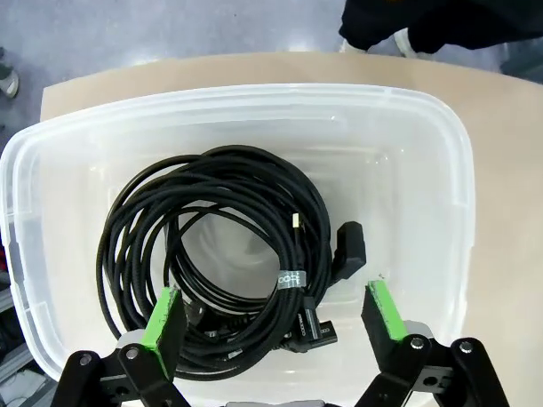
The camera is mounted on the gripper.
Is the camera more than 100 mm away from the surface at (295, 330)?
Yes.
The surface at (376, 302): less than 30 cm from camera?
Yes.
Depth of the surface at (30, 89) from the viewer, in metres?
Approximately 1.282 m.
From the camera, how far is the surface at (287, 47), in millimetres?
Approximately 1130 mm.
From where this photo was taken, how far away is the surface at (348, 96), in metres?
Approximately 0.167 m.
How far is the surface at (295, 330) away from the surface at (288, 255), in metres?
Approximately 0.057 m.
